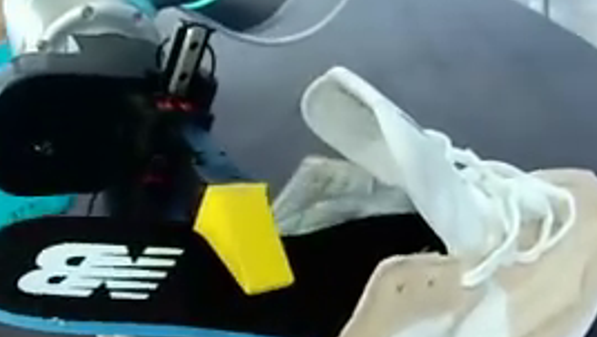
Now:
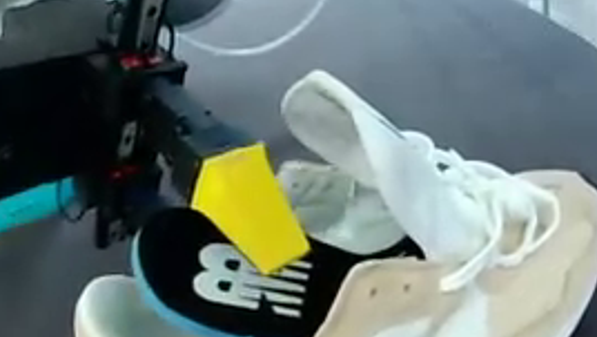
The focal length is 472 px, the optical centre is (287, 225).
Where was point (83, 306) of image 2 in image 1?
moved
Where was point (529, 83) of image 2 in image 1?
[531, 83]
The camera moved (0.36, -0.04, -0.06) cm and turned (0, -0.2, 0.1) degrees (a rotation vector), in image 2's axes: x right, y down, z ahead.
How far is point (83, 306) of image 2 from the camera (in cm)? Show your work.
In image 1: it moved, so can't triangulate
Estimated depth ≈ 17.2 cm
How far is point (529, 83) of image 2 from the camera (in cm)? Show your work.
In image 1: (531, 83)
Lens distortion: too large to triangulate
Estimated depth ≈ 43.0 cm
